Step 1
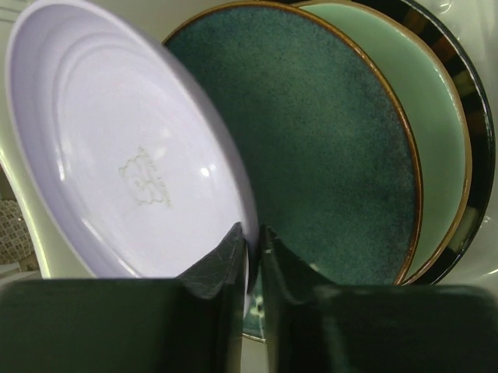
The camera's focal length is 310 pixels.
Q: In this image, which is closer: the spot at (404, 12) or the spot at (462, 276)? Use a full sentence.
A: Of the two, the spot at (404, 12) and the spot at (462, 276), the one nearest the camera is the spot at (404, 12).
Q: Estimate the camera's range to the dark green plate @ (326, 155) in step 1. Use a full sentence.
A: The camera is separated from the dark green plate @ (326, 155) in step 1 by 167 mm.
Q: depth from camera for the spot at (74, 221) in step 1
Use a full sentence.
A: The distance between the camera and the spot at (74, 221) in step 1 comes out to 240 mm.
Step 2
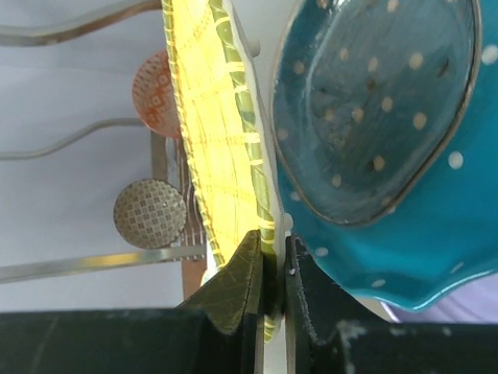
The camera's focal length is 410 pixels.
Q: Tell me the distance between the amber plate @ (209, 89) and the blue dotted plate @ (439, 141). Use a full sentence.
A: Measured point to point, the amber plate @ (209, 89) and the blue dotted plate @ (439, 141) are 104 mm apart.
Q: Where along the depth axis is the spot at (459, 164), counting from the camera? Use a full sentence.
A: The distance between the lens and the spot at (459, 164) is 168 mm.
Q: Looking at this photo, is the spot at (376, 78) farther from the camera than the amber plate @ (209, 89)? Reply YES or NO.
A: YES
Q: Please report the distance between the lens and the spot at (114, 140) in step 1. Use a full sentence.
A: The distance between the lens and the spot at (114, 140) in step 1 is 189 mm.
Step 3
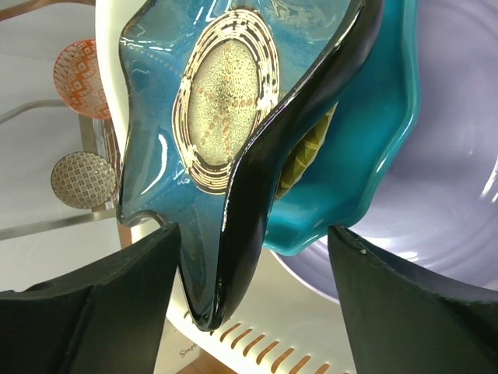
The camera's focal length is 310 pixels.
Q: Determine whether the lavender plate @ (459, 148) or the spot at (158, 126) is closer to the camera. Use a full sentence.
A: Out of the lavender plate @ (459, 148) and the spot at (158, 126), closest to the camera is the lavender plate @ (459, 148).
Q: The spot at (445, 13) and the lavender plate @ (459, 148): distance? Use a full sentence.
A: The direct distance between the spot at (445, 13) and the lavender plate @ (459, 148) works out to 65 mm.
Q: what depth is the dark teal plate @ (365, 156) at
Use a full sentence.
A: The depth at the dark teal plate @ (365, 156) is 147 mm.
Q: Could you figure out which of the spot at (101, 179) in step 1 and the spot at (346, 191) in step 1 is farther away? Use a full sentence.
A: Of the two, the spot at (101, 179) in step 1 and the spot at (346, 191) in step 1, the farther is the spot at (101, 179) in step 1.
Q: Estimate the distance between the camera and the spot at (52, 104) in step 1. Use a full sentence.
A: The spot at (52, 104) in step 1 appears at a camera distance of 202 mm.
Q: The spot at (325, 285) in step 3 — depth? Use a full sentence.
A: The z-distance from the camera to the spot at (325, 285) in step 3 is 204 mm.
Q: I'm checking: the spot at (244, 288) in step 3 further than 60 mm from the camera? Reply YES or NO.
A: YES
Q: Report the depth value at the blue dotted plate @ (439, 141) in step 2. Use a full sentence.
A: The blue dotted plate @ (439, 141) in step 2 lies at roughly 178 mm from the camera.
